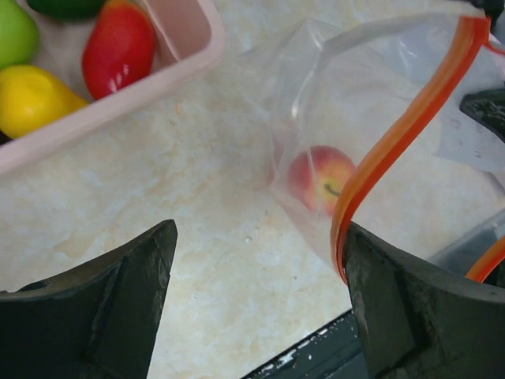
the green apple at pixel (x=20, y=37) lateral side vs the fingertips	left
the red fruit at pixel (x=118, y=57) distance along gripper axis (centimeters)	20.9
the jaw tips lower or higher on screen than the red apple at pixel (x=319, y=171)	lower
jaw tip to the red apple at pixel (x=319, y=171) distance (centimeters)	30.7
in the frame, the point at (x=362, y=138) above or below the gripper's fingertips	above
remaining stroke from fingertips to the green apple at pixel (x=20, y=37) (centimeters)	19.6
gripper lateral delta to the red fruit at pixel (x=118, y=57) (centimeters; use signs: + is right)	-13.8
